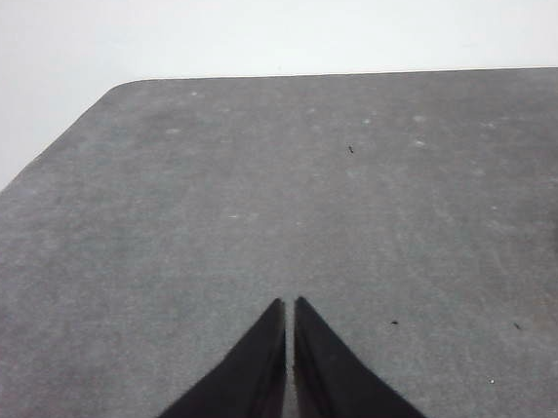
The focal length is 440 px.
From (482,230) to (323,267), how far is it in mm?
133

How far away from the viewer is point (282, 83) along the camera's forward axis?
68.4cm

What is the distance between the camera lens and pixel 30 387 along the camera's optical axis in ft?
0.802

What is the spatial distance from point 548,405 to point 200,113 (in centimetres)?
49.1

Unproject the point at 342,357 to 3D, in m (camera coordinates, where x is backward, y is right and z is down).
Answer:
(-0.089, 0.013, 0.030)

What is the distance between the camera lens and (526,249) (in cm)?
32.3

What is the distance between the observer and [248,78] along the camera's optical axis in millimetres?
710

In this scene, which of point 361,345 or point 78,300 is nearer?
point 361,345

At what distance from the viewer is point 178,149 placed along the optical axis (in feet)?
1.622

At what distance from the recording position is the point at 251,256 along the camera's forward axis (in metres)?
0.330

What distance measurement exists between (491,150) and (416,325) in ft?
0.898

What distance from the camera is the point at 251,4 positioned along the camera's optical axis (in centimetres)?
64.8

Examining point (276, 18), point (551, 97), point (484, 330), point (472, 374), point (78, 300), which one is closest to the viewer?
point (472, 374)

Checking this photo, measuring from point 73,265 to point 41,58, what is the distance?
494 mm

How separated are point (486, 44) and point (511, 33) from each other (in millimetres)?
39

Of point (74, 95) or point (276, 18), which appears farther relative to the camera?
point (74, 95)

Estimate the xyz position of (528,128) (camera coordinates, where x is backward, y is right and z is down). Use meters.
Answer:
(-0.504, 0.286, -0.093)

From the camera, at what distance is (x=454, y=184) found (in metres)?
0.407

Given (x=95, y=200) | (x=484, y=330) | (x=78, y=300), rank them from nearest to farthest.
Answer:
(x=484, y=330) → (x=78, y=300) → (x=95, y=200)

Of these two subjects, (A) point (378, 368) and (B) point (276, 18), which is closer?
(A) point (378, 368)

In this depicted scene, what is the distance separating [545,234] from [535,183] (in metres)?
0.081

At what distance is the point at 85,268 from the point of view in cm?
32.7

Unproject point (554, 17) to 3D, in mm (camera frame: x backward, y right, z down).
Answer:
(-660, 417, -292)
